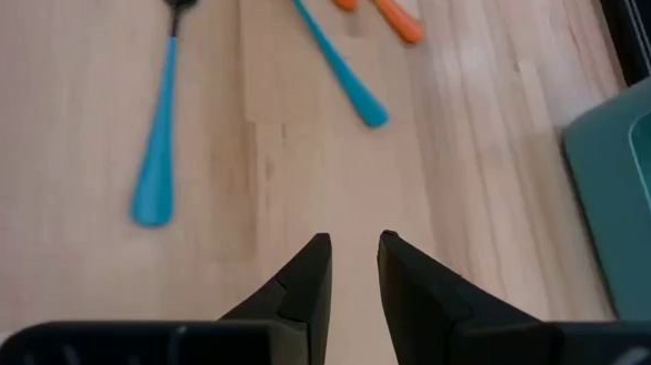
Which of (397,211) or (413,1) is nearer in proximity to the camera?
(397,211)

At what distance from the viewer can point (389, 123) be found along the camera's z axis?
0.23m

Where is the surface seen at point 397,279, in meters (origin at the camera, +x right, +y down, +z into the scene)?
(0.018, 0.024, 0.090)

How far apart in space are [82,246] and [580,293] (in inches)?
12.50

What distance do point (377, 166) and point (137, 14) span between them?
155mm

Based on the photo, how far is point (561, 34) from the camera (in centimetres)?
34.1

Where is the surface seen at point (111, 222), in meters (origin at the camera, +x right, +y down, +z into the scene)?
(-0.095, 0.018, 0.158)

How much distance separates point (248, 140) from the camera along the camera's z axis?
19.3 centimetres

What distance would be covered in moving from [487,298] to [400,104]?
0.19 m

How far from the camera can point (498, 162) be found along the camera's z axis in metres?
0.26

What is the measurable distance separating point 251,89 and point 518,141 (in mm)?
206

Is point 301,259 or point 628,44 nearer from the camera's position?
point 301,259

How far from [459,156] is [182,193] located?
0.18 m

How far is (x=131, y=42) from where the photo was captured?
7.15 inches

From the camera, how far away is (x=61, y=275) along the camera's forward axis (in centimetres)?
14.6

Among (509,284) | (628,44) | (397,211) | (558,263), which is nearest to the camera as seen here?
(397,211)

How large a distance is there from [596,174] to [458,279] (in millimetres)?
256

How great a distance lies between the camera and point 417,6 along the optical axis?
272mm

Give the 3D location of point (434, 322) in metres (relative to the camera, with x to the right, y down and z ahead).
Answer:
(0.021, 0.027, 0.070)

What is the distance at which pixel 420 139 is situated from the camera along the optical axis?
24.0 cm

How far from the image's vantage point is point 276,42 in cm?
21.5

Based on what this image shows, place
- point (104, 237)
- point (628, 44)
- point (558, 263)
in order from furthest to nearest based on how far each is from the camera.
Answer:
point (628, 44) → point (558, 263) → point (104, 237)

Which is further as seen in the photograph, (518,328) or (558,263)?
(558,263)
